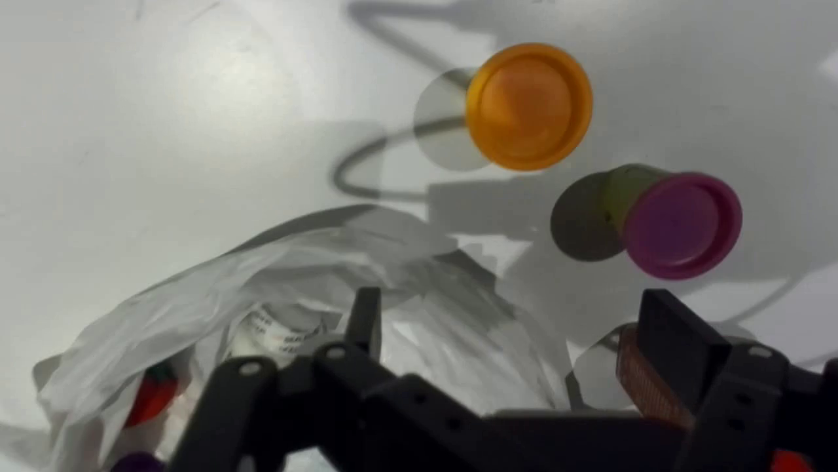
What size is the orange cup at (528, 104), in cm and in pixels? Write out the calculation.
Physical size ≈ 4.9 cm
Edge pixels: (528, 43), (528, 170)
Size in the image = 170 − 43 = 127 px
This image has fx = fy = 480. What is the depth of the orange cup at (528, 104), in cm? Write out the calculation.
Depth = focal length × physical size ÷ size in the image = 480 × 4.9 ÷ 127 = 18.5 cm
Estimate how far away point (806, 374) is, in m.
0.115
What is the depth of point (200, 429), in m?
0.089
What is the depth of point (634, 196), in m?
0.204
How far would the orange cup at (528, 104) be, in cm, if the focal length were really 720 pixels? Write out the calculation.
Depth = focal length × physical size ÷ size in the image = 720 × 4.9 ÷ 127 = 27.8 cm
